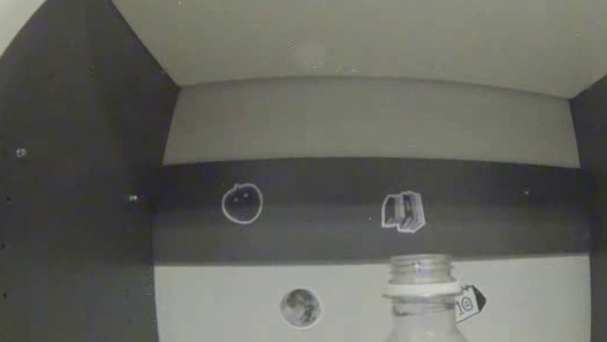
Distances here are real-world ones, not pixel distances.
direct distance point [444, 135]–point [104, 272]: 0.364 meters.
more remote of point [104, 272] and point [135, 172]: Point [135, 172].
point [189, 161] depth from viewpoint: 0.391 meters.
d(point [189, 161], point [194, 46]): 0.138 meters.
